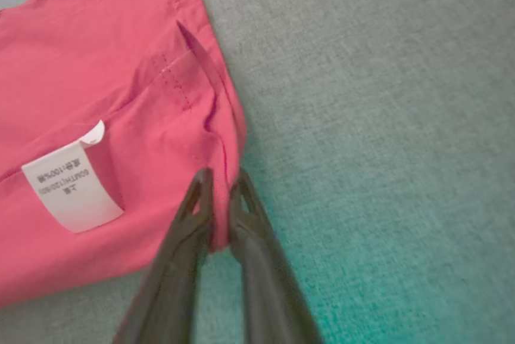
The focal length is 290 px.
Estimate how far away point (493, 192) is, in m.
0.10
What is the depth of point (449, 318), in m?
0.09
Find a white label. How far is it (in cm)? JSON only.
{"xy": [61, 176], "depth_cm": 11.1}
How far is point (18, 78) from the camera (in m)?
0.19
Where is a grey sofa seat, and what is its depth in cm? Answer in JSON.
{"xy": [405, 22], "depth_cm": 12.8}
